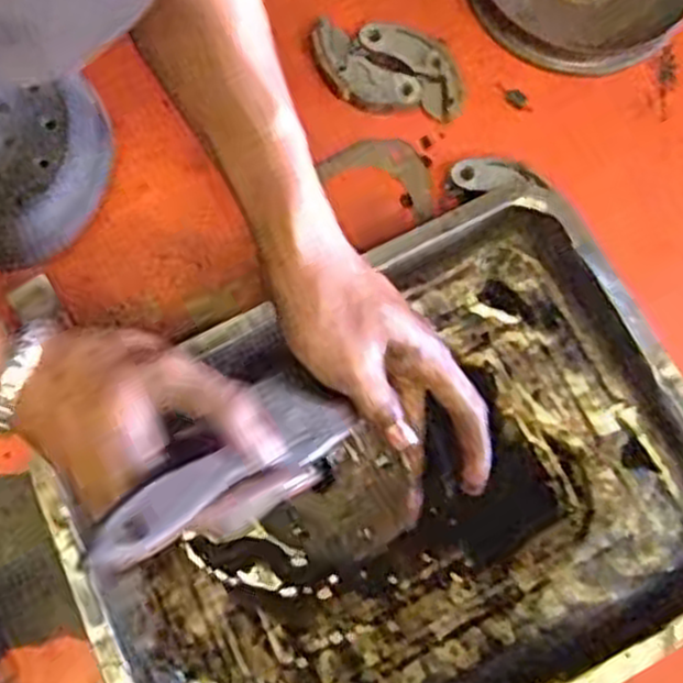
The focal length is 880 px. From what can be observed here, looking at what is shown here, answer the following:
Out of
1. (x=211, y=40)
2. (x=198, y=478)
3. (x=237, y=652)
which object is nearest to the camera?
(x=198, y=478)

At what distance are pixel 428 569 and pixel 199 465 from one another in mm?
212

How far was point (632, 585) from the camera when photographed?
519 mm

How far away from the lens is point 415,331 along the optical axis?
0.435m

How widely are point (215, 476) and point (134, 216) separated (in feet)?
0.796

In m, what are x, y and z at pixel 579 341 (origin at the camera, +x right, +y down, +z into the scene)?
(0.146, -0.003, 0.553)

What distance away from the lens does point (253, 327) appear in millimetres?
513

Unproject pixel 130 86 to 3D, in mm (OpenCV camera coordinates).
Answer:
(-141, -170, 562)

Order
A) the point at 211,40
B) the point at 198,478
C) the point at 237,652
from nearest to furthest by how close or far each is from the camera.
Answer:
the point at 198,478 → the point at 211,40 → the point at 237,652

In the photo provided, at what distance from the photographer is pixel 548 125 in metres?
0.589

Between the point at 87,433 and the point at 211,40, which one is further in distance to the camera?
the point at 211,40

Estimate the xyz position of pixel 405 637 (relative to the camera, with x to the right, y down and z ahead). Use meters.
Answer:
(0.034, 0.161, 0.525)

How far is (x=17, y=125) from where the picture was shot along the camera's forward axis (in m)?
0.508

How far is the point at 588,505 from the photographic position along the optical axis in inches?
21.20

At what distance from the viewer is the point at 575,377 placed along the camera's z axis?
551mm

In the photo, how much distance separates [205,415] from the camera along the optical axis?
0.382m

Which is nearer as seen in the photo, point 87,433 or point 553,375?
point 87,433

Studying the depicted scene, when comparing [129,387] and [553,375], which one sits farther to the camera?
[553,375]

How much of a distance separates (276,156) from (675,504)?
0.308m

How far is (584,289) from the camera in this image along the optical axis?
0.556 metres

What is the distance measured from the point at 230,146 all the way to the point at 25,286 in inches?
7.75

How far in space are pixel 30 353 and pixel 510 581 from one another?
0.301m

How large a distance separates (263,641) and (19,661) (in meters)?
0.135
